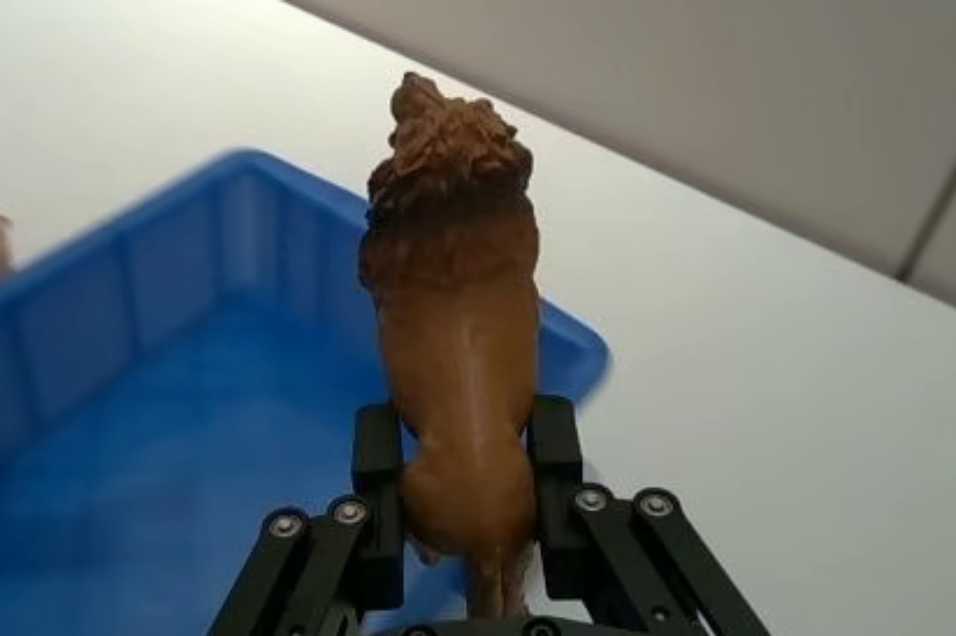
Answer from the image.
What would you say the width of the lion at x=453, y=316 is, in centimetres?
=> 2.8 cm or so.
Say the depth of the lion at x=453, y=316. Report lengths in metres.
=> The camera is 0.160 m from the lion at x=453, y=316.
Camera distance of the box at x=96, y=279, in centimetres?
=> About 33.2 cm.
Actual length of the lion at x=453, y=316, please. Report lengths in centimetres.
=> Probably 7.9 cm.
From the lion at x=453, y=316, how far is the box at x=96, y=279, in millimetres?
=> They're about 213 mm apart.
